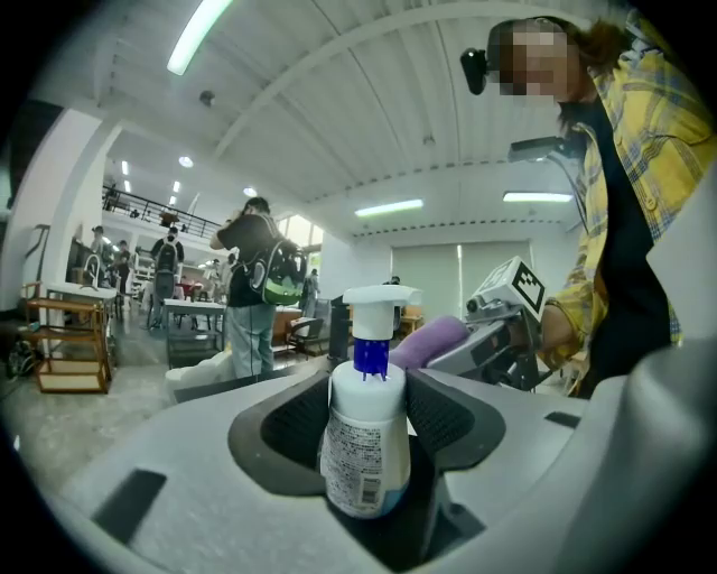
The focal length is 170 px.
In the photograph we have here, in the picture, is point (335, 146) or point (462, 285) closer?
point (335, 146)

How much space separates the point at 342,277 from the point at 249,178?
11.332 ft

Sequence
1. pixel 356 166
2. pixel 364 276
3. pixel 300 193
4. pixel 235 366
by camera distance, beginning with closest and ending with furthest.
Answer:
pixel 235 366, pixel 356 166, pixel 300 193, pixel 364 276

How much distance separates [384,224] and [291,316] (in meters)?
3.033

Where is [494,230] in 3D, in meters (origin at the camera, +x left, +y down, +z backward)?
(-3.026, -1.374, -3.294)

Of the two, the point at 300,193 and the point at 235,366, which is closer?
the point at 235,366

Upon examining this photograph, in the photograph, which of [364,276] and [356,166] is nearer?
[356,166]

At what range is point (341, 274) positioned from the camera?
5.066 metres

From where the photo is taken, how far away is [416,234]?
418.1 cm

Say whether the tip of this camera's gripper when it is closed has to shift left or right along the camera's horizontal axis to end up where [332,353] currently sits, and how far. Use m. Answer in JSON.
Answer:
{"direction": "left", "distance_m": 0.104}

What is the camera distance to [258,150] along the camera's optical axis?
1742mm

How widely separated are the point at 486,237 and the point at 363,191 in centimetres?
299.3

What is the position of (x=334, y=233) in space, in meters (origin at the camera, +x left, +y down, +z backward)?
(0.777, -1.406, -4.157)

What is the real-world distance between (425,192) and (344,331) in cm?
302.1

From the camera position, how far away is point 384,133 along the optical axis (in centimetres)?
159.4

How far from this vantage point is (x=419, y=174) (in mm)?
2206

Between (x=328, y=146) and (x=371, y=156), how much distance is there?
0.587m

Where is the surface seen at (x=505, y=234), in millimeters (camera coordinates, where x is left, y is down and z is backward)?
(-3251, -1255, -3169)

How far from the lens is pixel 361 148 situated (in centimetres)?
184.9

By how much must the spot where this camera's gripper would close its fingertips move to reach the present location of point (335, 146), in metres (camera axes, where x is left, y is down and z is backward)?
(0.392, -1.912, -1.700)

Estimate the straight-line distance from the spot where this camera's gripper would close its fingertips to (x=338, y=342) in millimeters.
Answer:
384

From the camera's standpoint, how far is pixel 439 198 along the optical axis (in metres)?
2.778

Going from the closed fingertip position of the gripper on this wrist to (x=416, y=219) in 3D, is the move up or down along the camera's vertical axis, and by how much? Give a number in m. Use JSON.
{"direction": "up", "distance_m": 1.653}

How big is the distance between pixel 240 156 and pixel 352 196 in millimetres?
1913

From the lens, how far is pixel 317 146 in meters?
1.801

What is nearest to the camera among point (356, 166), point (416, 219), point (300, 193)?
point (356, 166)

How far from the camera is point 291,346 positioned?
2.580m
